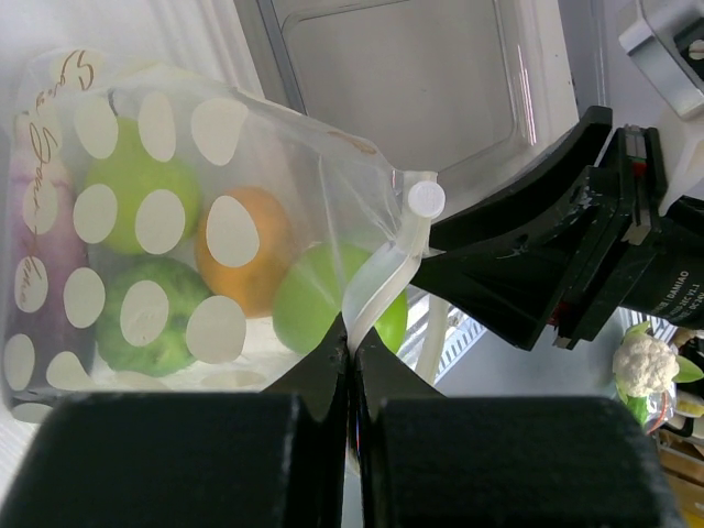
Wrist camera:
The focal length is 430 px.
foreground pick, the spot at x=471, y=189 vs the spot at x=155, y=273 - the spot at x=155, y=273
camera distance difference the spot at x=684, y=464 vs the food located at x=153, y=319 - 310.2 cm
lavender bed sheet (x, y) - lavender bed sheet not found
the eggplant camera depth - 26.7 cm
the spot at x=272, y=404 distance to camera - 3.4 cm
